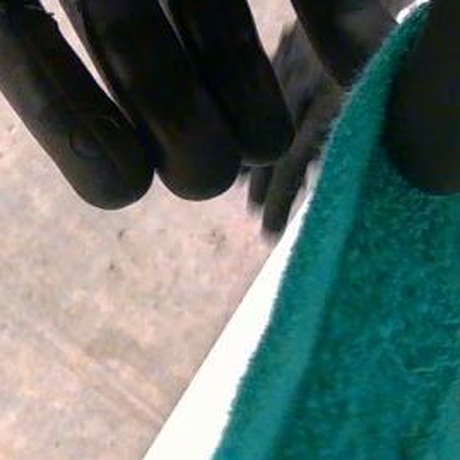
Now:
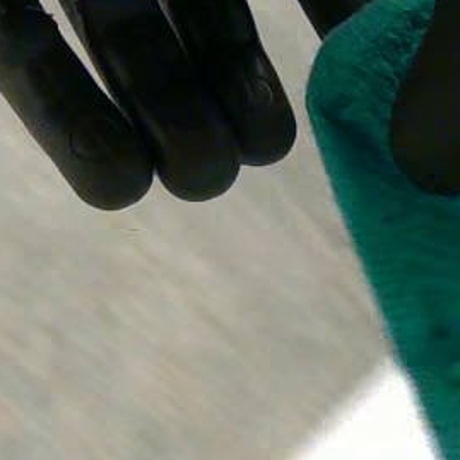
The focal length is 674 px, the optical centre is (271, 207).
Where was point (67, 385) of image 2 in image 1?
out of view
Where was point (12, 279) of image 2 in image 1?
out of view
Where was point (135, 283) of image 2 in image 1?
out of view
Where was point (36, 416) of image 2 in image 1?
out of view
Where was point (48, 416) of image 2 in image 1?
out of view
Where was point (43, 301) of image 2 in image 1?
out of view
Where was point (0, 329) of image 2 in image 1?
out of view
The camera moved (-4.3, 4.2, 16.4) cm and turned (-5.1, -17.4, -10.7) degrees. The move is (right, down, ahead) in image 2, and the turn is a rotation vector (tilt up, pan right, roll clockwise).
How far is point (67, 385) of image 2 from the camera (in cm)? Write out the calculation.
Same point in image 1: out of view, so can't triangulate
Estimated depth ≈ 50.5 cm
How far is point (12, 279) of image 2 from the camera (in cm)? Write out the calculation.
Same point in image 1: out of view, so can't triangulate
Estimated depth ≈ 49.5 cm
